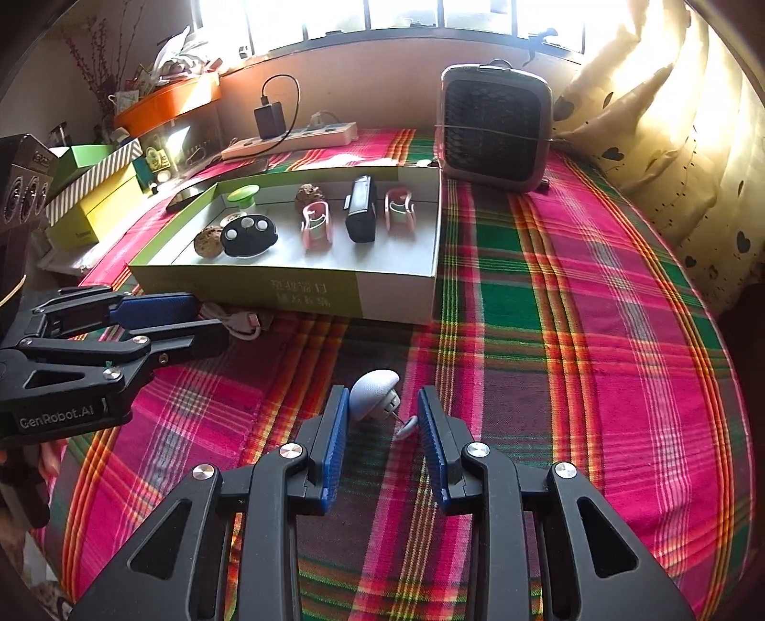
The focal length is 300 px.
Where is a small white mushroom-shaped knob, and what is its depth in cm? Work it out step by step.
Position in the image: (373, 392)
Edges: (349, 395), (397, 394)
Span in the image = sqrt((397 - 349)^2 + (395 - 394)^2) = 48 px
True span: about 1.9 cm
Distance = focal length * true span / span in the image = 300 * 1.9 / 48 = 11.9 cm
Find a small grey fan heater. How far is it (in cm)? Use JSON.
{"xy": [495, 124], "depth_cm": 21.6}
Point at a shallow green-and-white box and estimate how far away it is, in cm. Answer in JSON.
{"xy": [306, 292], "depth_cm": 15.5}
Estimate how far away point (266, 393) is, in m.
0.140
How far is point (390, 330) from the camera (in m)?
0.160
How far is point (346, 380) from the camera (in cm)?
14.3
